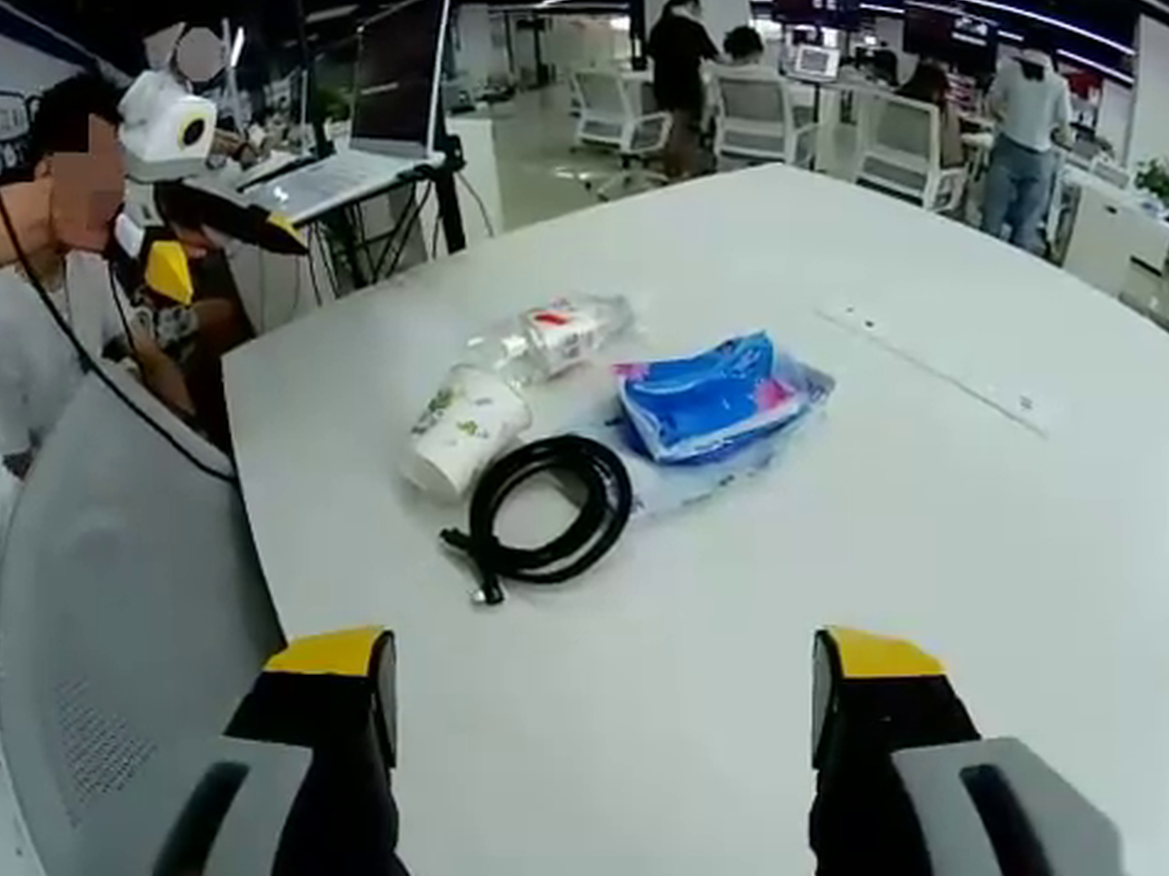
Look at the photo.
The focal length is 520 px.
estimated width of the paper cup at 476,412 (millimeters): 59
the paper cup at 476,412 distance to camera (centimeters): 34.5
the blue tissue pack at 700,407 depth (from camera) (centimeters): 38.1
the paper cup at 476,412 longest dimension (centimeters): 9.5
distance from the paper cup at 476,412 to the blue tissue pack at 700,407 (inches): 6.4
